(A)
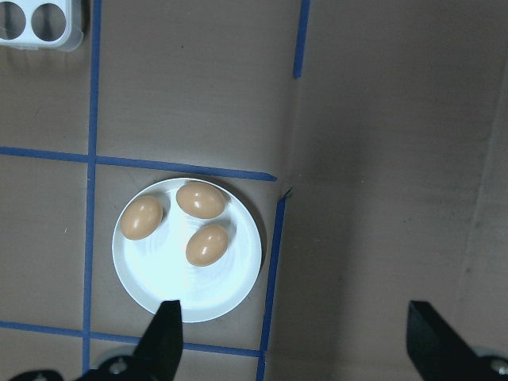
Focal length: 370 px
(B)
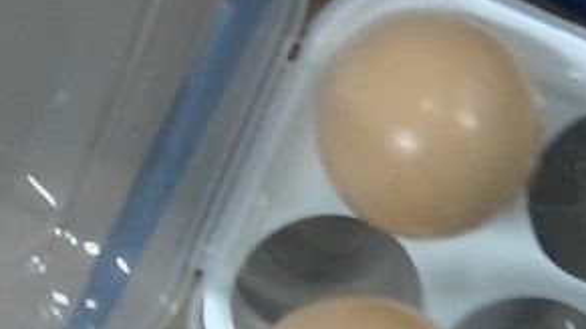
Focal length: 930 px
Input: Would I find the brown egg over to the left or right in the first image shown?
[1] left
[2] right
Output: 1
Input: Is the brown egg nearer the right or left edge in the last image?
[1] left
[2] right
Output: 2
